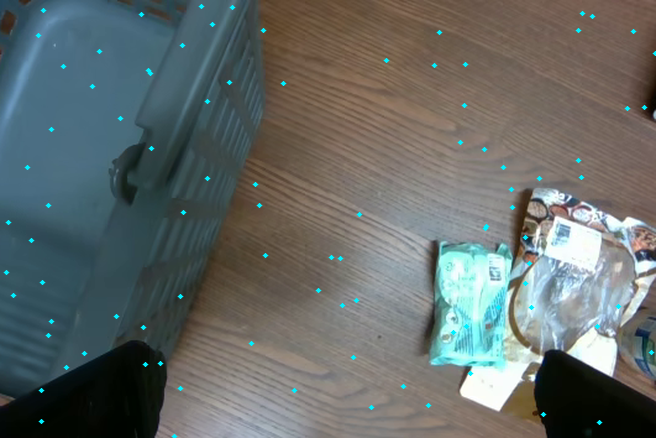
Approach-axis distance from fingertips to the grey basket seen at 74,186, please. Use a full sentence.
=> The gripper's remaining advance to be level with the grey basket seen at 74,186 is 28.0 cm.
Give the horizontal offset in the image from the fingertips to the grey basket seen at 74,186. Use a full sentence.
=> Relative to the jaws, the side-to-side position of the grey basket seen at 74,186 is 25.5 cm to the left.
